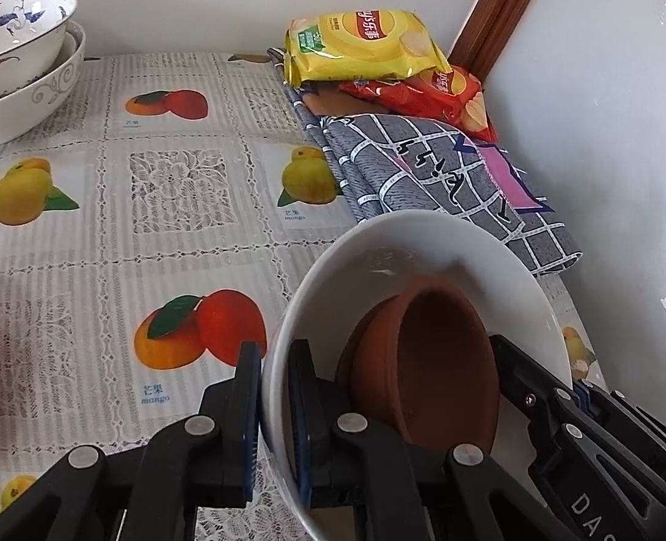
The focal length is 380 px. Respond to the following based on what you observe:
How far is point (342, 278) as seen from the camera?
117 millimetres

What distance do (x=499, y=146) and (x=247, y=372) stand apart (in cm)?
47.0

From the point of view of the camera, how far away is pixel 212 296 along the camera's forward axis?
23.9cm

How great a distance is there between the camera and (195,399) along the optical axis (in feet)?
0.666

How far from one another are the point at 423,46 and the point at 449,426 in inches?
15.20

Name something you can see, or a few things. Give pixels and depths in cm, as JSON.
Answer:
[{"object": "yellow chip bag", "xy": [358, 41], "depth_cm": 36.3}, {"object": "brown clay bowl", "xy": [437, 356], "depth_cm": 13.6}, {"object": "fruit-print tablecloth", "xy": [168, 184], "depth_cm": 27.1}]

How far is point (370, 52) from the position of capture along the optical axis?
14.17 inches

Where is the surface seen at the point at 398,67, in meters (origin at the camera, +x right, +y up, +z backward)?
(0.079, 0.220, -0.367)

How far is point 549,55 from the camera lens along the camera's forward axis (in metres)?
0.456

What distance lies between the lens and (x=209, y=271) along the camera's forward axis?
248 mm

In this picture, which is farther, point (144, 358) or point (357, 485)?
point (144, 358)

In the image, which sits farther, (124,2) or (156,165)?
(124,2)

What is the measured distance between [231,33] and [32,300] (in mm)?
400

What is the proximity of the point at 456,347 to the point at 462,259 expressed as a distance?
34mm

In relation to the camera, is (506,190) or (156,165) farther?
(506,190)

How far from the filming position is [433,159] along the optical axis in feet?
1.151

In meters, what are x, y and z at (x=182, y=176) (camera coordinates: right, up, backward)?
(-0.120, 0.076, -0.280)

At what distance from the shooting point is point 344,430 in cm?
7.8
